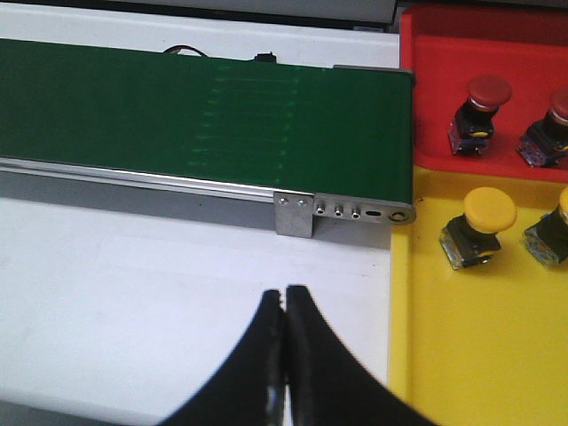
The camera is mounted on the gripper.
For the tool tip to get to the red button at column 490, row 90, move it 17.8 centimetres to the right, 2.7 centimetres up and 30.0 centimetres forward.
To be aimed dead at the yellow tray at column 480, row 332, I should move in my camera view down.
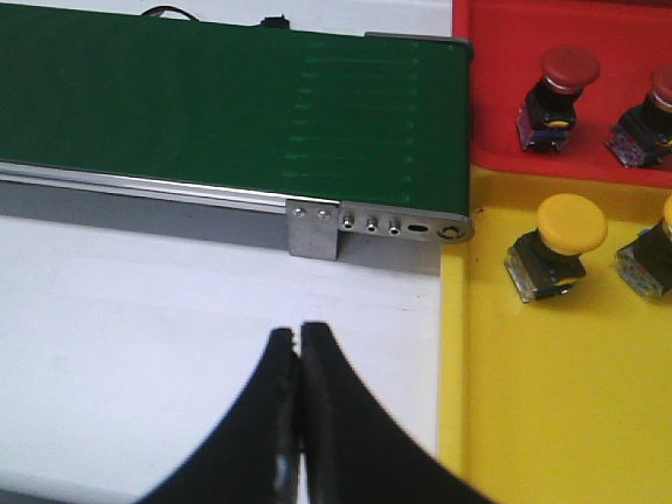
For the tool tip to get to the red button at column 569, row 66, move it 17.8 centimetres to the right, 2.7 centimetres up and 30.0 centimetres forward.
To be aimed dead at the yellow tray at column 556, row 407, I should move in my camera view down.
